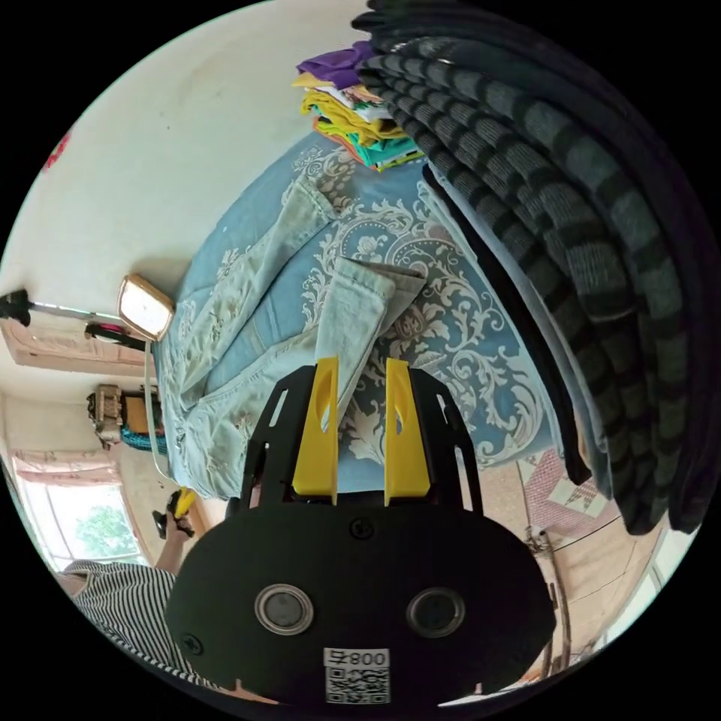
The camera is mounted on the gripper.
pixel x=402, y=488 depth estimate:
0.06m
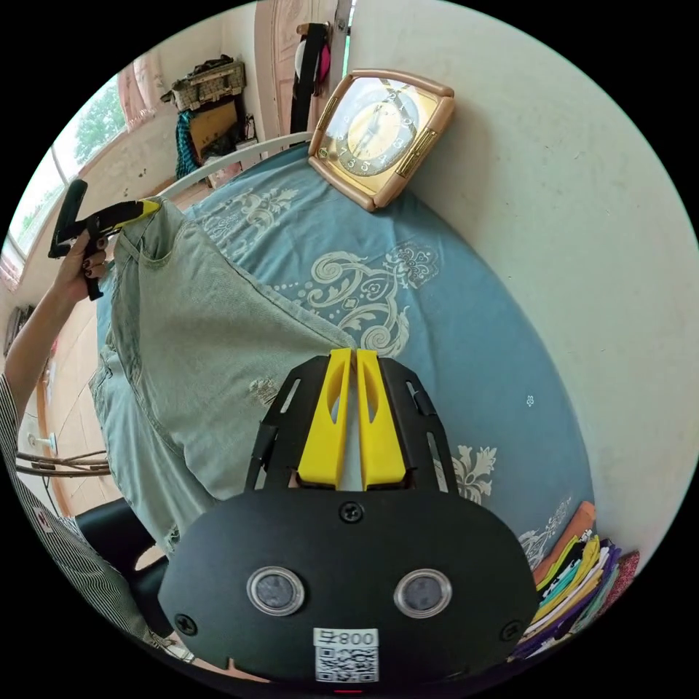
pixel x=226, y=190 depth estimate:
0.43m
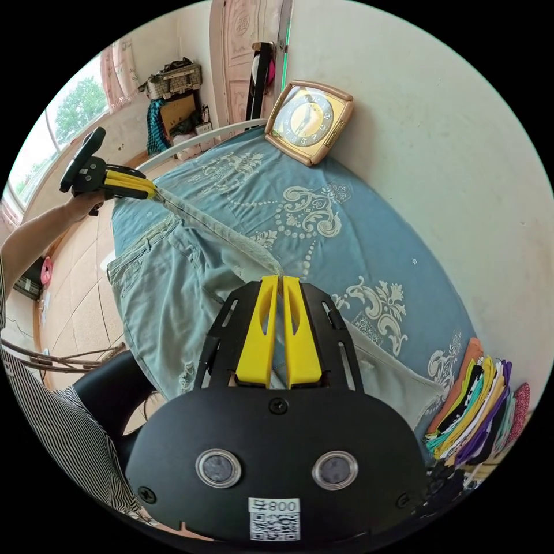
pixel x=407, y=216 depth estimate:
0.48m
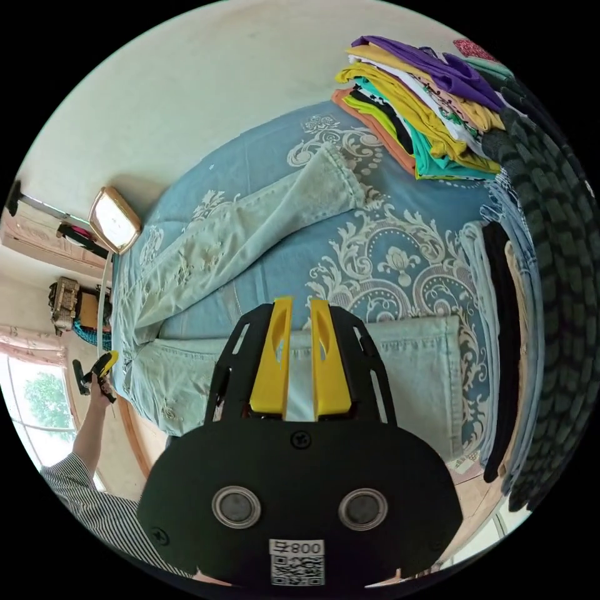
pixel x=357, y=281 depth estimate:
0.24m
